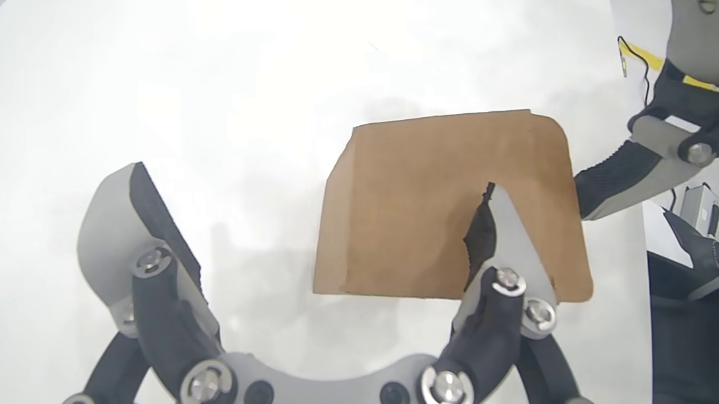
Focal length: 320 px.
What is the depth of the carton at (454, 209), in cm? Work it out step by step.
Actual size ≈ 8.2 cm
Edges: (453, 299), (457, 115)
Apparent size = √((457 − 453)² + (299 − 115)²) = 184 px
Depth = focal length × actual size / apparent size = 320 × 8.2 / 184 = 14.3 cm
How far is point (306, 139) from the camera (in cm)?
24.3
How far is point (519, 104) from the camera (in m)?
0.31
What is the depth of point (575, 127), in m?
0.31
